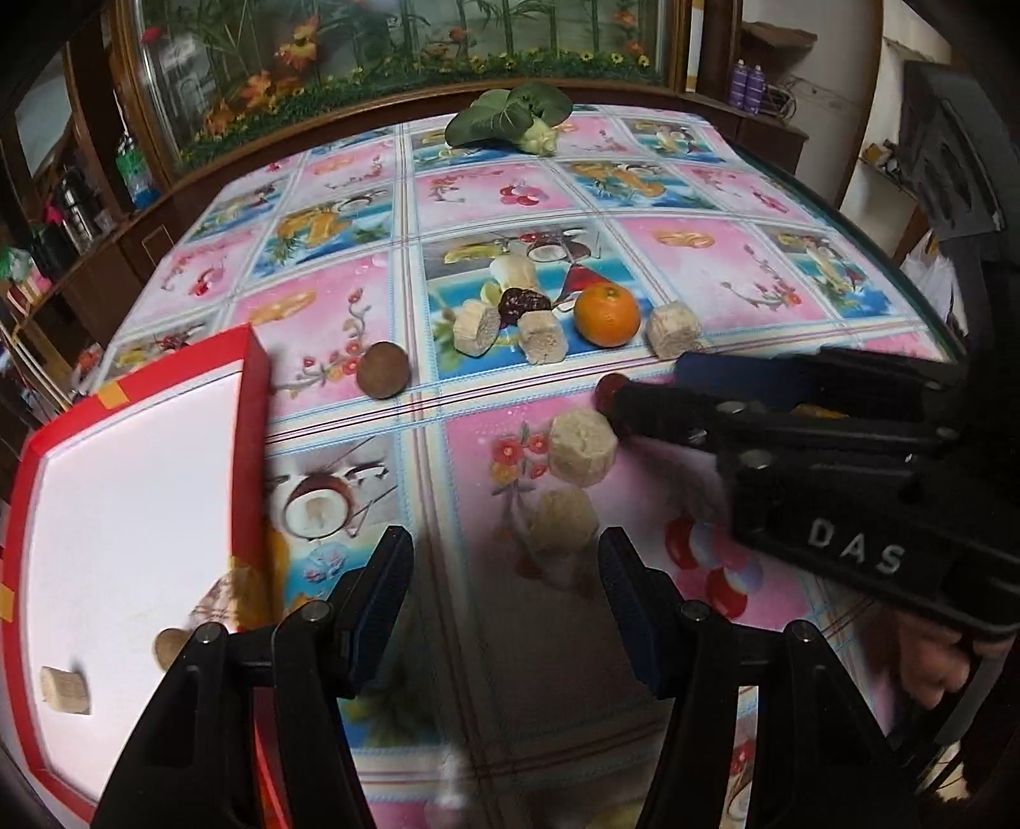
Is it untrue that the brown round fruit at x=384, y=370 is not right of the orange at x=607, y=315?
no
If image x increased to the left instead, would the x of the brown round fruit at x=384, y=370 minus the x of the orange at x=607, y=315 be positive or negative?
positive
